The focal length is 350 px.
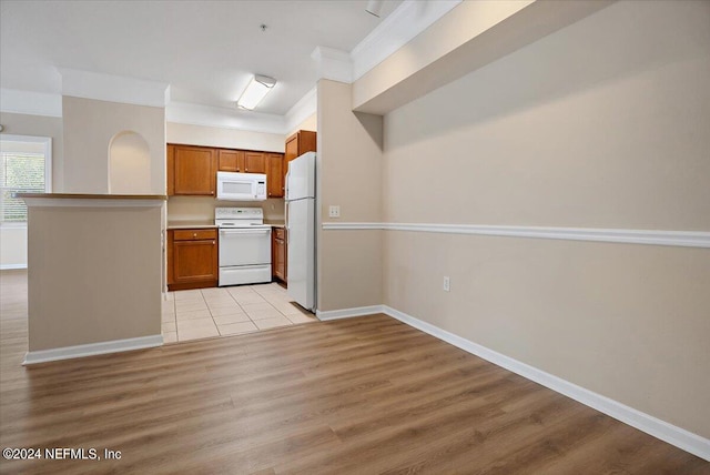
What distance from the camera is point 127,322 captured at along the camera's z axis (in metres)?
2.63

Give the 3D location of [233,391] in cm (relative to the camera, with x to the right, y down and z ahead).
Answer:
(-72, 91, 205)

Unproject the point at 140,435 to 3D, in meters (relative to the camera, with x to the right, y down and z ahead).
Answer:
(-1.00, 0.93, 1.62)

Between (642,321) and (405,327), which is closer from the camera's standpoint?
(642,321)

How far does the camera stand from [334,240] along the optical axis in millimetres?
3543

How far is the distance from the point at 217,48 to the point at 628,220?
12.1 ft

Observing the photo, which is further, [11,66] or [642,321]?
[11,66]

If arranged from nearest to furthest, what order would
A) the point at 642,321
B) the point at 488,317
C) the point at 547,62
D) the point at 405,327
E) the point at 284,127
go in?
the point at 642,321 → the point at 547,62 → the point at 488,317 → the point at 405,327 → the point at 284,127

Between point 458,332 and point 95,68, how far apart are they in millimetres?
4782

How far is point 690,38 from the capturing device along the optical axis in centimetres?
155

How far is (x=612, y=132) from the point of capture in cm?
183

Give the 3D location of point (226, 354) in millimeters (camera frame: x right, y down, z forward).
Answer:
(-958, 875, 2586)

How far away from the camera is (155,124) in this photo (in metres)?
4.38

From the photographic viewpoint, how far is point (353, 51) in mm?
3453

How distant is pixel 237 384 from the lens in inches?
83.9

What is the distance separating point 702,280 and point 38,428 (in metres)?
3.12

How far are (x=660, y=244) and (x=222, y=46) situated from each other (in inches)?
148

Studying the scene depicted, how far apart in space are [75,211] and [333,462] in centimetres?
244

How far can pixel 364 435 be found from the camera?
164 cm

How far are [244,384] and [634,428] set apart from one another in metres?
2.10

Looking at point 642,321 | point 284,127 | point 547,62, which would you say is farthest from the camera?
point 284,127

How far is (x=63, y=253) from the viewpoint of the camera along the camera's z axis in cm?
246

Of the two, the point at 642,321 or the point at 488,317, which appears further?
the point at 488,317
